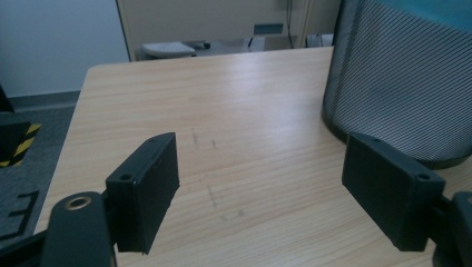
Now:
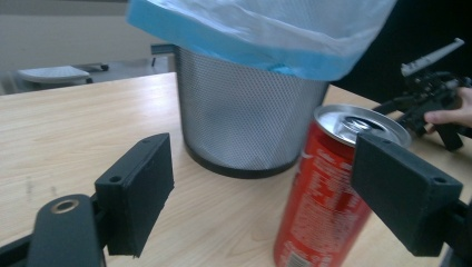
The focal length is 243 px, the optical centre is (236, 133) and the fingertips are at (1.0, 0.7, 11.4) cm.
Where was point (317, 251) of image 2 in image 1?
out of view
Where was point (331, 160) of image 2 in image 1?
out of view
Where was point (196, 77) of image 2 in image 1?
[375, 42]
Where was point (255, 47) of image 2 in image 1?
out of view
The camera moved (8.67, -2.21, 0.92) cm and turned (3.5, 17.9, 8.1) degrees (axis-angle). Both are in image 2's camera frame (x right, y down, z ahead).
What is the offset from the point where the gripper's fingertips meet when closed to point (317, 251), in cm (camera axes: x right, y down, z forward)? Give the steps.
Same point in image 1: out of view, so can't triangulate
Estimated depth: about 17.1 cm
Right of the camera = (x - centre x) * depth / focal length = (317 - 236) * 17.1 / 243 = 5.7 cm
Down from the camera = (y - centre y) * depth / focal length = (251 - 133) * 17.1 / 243 = 8.3 cm
From the fingertips = (right, down, depth) - fingertips = (5.7, 8.3, 17.1) - (1.0, 0.7, 11.4) = (4.7, 7.6, 5.7) cm
Between the fingers? no
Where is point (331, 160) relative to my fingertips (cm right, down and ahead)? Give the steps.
Same point in image 1: out of view, so can't triangulate
Estimated depth: about 12.9 cm
Right of the camera = (x - centre x) * depth / focal length = (331 - 236) * 12.9 / 243 = 5.0 cm
Down from the camera = (y - centre y) * depth / focal length = (160 - 133) * 12.9 / 243 = 1.4 cm
From the fingertips = (right, down, depth) - fingertips = (5.0, 1.4, 12.9) - (1.0, 0.7, 11.4) = (4.0, 0.7, 1.5) cm
Between the fingers? maybe
